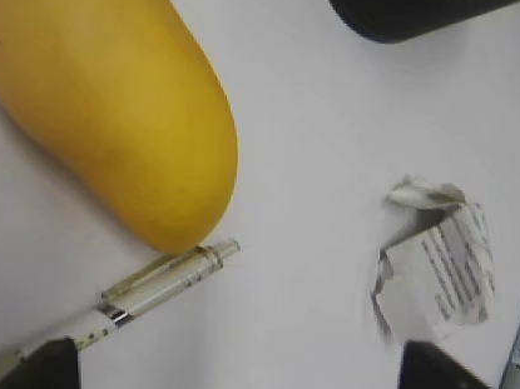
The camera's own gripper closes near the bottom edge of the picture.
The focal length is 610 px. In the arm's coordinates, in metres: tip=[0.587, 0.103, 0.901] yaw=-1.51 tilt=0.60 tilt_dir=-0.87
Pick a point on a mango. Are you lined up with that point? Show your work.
Mango: at (105, 93)
Spot straight below the gripper: (71, 294)
Gap right in the picture ≈ -0.003 m
Gap up in the picture ≈ 0.067 m
Picture right, in the arm's axes = (cos(yaw), sin(yaw)) = (cos(-1.51), sin(-1.51)) = (0.061, -0.998)
Picture up, in the arm's axes = (-sin(yaw), cos(yaw)) = (0.998, 0.061)
Move = gap right × picture right + gap up × picture up = -0.003 × (0.061, -0.998) + 0.067 × (0.998, 0.061) = (0.067, 0.007) m
Goal = tip + move = (0.587, 0.103) + (0.067, 0.007) = (0.654, 0.110) m
Distance to move = √(0.067² + 0.007²) = 0.067 m
Lined up (within 0.02 m)? 0.067 ≥ 0.02, so no
